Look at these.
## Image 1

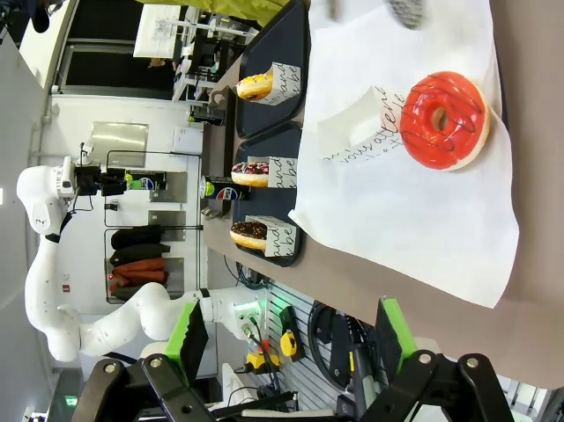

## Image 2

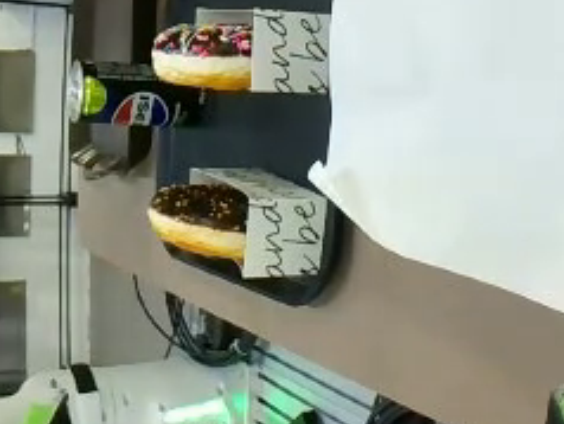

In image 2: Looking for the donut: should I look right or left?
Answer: left
